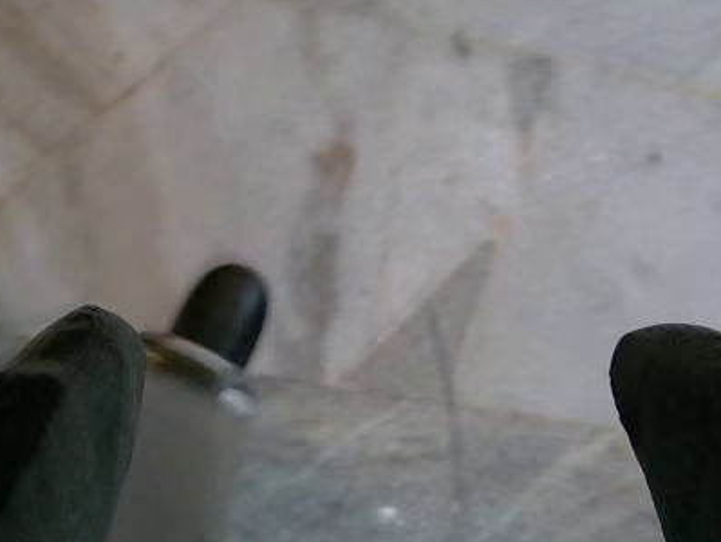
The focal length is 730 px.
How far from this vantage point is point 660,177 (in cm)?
66.6

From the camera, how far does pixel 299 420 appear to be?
626 millimetres

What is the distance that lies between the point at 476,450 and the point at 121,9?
1.578 feet

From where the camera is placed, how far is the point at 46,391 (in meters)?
0.071

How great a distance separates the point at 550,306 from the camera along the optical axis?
25.82 inches

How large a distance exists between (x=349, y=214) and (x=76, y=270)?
23.4 cm

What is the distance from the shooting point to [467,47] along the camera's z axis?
63.7 centimetres

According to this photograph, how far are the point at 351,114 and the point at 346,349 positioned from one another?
20.0 cm

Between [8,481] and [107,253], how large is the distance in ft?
1.878

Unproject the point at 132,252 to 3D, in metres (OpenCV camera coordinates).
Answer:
(-0.191, -0.016, 0.605)

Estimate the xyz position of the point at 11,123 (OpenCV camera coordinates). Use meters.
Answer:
(-0.286, -0.121, 0.588)

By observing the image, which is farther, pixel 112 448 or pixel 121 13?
pixel 121 13

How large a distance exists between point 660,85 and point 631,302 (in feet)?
0.631

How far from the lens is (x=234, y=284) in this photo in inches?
23.96

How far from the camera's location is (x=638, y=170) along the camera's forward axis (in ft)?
2.176

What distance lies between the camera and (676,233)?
26.41 inches

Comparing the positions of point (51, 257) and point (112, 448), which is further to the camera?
point (51, 257)

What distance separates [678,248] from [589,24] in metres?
0.213

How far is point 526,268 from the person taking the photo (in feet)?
2.137

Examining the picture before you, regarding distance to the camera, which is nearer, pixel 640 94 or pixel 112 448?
pixel 112 448

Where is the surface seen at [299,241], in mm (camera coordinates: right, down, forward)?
(-53, -25, 623)
